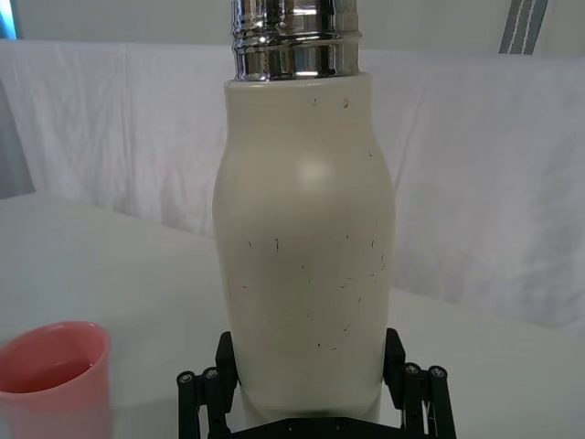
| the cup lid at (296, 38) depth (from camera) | 9.9 cm |
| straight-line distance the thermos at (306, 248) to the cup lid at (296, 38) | 6.0 cm |
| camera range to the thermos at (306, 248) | 11.0 cm |
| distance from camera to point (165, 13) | 77.8 cm |
